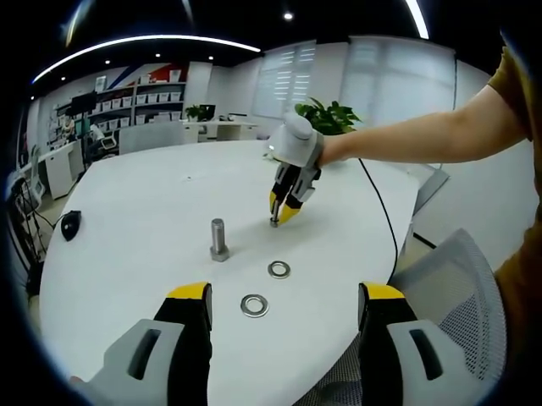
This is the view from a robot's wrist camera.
Prompt: Using depth, how far is the spot at (383, 101) from the spot at (377, 107)?
1. 28 centimetres 2. 14 centimetres
Response: 2

Prompt: The spot at (398, 88) is how far from the spot at (232, 79)?
1. 293 centimetres 2. 783 centimetres 3. 479 centimetres 4. 1279 centimetres
Response: 3

Prompt: From the camera, how far is the spot at (383, 101)?
1. 91 centimetres 2. 184 centimetres
Response: 2

Prompt: What distance is the spot at (377, 107) from the camera at?
1. 101 centimetres 2. 369 centimetres 3. 193 centimetres
Response: 3

Prompt: The spot at (185, 189) nearer to the lens than the spot at (398, 88)?
1. Yes 2. No
Response: 1

Prompt: Which is more close to camera, the spot at (292, 288) or the spot at (232, 79)?
1. the spot at (292, 288) 2. the spot at (232, 79)
Response: 1

Prompt: How far is the spot at (414, 211) from me, looking through this camera?
1. 39 centimetres 2. 19 centimetres 3. 79 centimetres
Response: 3

Prompt: How much distance lies between the spot at (414, 211) and the spot at (292, 288), point to point?
1. 271 centimetres 2. 467 centimetres 3. 157 centimetres 4. 91 centimetres
Response: 4

